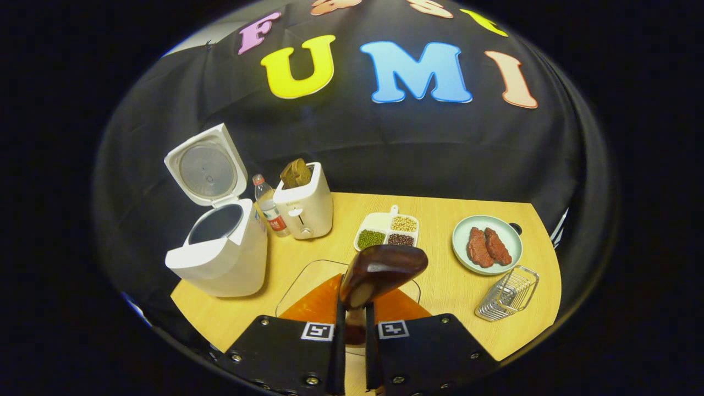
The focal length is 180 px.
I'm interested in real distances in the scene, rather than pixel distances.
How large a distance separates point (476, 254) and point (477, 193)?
1.270 ft

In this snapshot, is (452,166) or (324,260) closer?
(324,260)

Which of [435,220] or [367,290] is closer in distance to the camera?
[367,290]

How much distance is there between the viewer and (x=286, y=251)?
45.9 centimetres

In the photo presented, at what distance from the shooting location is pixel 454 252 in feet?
1.18

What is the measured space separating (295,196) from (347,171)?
1.104 feet

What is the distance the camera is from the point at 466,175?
0.56 m

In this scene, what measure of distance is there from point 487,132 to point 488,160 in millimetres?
117

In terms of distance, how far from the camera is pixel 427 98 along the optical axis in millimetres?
451

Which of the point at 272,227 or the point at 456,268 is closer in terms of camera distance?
the point at 456,268

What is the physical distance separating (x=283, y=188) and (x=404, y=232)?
0.34 meters

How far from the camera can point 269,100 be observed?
0.53 meters

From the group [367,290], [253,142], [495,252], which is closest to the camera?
[367,290]

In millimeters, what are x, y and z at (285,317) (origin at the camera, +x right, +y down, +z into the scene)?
(-37, 71, 72)

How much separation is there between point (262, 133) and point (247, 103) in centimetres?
18.3

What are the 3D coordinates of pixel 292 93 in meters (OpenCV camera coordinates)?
(-0.226, -0.457, 0.509)

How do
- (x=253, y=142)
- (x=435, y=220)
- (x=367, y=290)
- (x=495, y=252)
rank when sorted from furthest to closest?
1. (x=253, y=142)
2. (x=435, y=220)
3. (x=495, y=252)
4. (x=367, y=290)

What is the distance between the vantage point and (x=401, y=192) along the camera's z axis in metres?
0.69

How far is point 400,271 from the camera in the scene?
62 mm

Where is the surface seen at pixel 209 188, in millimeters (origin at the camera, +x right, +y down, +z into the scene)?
(-409, -46, 379)

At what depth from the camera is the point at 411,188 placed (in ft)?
2.18

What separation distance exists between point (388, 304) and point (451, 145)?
61.1 centimetres

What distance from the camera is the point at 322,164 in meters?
0.69
